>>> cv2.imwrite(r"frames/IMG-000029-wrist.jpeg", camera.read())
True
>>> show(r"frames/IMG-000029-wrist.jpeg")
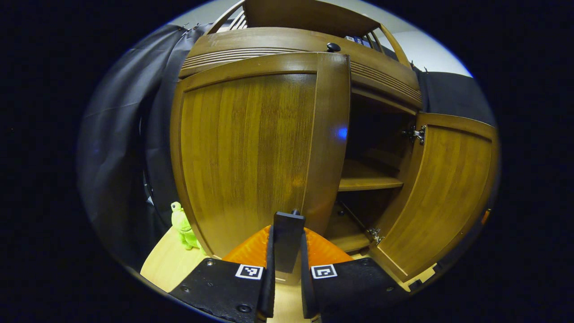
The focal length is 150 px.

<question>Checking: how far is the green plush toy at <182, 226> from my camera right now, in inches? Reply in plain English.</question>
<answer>Somewhere near 13.0 inches.</answer>
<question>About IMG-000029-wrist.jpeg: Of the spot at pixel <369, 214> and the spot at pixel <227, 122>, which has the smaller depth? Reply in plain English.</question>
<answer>The spot at pixel <227, 122> is in front.</answer>
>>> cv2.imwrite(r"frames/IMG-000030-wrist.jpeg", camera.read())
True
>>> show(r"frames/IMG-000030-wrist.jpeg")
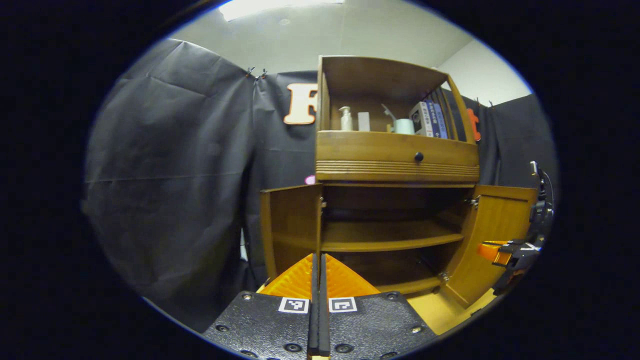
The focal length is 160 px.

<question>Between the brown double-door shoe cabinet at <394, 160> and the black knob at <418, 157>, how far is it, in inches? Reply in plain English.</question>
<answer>My estimate is 2.8 inches.</answer>
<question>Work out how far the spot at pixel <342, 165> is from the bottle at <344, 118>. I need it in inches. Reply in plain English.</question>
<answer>I'd say 14.1 inches.</answer>
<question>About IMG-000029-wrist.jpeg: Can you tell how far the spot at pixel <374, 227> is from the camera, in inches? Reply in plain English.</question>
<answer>I'd say 15.0 inches.</answer>
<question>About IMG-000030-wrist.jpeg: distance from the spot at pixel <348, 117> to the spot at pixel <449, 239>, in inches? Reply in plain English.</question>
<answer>Just about 26.7 inches.</answer>
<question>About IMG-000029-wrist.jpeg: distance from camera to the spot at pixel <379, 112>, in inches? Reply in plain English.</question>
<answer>Roughly 13.5 inches from the viewpoint.</answer>
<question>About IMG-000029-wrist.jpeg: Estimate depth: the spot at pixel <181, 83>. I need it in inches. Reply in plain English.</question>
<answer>The camera is 6.2 inches from the spot at pixel <181, 83>.</answer>
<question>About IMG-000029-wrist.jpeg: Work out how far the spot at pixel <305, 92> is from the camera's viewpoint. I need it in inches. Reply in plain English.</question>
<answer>The depth is 5.2 inches.</answer>
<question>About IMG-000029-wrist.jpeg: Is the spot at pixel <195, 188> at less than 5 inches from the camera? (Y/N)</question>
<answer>N</answer>
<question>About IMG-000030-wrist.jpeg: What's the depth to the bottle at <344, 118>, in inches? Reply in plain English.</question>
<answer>The depth is 25.1 inches.</answer>
